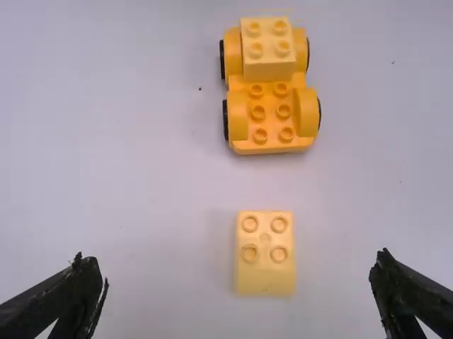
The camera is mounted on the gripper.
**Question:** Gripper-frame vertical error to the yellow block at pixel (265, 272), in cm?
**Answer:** down 4.2

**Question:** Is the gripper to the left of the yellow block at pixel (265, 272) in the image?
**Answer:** Yep.

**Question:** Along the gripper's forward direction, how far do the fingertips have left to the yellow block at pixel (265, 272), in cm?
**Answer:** 4.0

